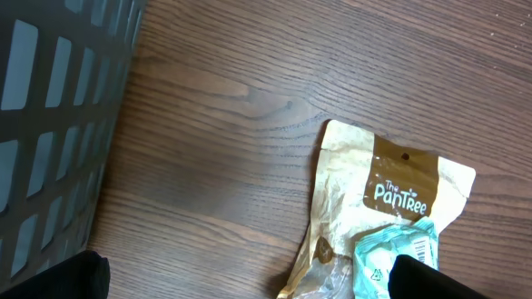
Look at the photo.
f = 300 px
In image terms, the vertical direction the grey basket at pixel (x=42, y=50) must move to reach the snack bag at pixel (x=387, y=184) is down.
Which way the grey basket at pixel (x=42, y=50) moves to reach the snack bag at pixel (x=387, y=184), left or right in the image: right.
With the snack bag at pixel (x=387, y=184) as reference, camera depth of the grey basket at pixel (x=42, y=50): closer.
